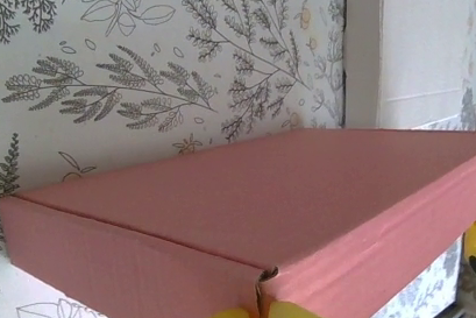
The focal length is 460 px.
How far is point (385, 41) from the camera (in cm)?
32.8
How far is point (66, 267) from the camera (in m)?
0.144
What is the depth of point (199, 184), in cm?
16.8
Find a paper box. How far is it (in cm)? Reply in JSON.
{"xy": [321, 220], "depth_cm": 12.2}
